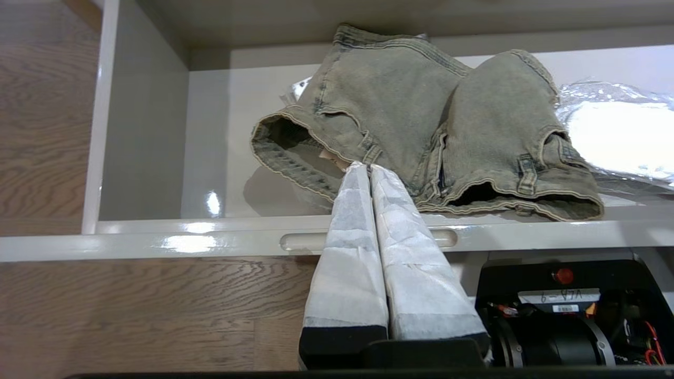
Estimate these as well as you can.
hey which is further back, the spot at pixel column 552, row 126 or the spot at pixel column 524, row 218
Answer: spot at pixel column 552, row 126
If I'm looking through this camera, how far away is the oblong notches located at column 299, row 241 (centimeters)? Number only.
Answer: 29.6
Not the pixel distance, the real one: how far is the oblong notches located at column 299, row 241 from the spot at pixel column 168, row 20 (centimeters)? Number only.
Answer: 34.4
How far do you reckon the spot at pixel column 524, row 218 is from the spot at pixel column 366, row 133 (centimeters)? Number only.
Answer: 17.4
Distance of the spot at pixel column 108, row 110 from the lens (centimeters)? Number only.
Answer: 33.3
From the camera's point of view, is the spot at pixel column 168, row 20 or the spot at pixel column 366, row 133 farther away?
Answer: spot at pixel column 168, row 20
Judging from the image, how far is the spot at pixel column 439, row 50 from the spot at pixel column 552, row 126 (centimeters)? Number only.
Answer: 19.4
